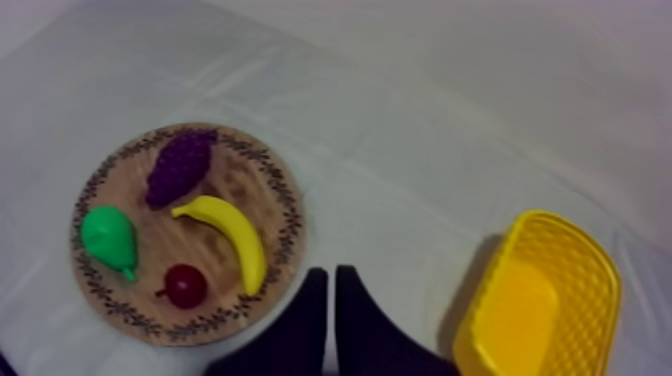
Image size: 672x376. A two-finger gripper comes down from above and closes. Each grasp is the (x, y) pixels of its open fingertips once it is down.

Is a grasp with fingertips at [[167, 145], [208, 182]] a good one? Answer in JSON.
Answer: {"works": true}

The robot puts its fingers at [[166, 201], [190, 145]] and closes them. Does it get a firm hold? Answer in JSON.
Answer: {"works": false, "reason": "slips"}

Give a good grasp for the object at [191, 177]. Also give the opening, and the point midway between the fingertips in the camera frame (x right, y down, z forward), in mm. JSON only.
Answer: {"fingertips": [[153, 159], [205, 186]], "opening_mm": 89, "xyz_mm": [-216, -22, 465]}

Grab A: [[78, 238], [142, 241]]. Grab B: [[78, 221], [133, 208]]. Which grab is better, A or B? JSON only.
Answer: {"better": "A", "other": "slips"}

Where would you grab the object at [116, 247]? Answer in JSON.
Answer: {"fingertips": [[87, 263], [137, 216]]}

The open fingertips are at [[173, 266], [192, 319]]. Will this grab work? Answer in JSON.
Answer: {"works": true}

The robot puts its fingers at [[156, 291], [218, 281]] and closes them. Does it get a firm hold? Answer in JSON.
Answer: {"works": true}

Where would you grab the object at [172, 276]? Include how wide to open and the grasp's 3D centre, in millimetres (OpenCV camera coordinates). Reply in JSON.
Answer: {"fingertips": [[164, 308], [212, 274]], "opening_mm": 69, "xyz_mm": [-176, 113, 396]}

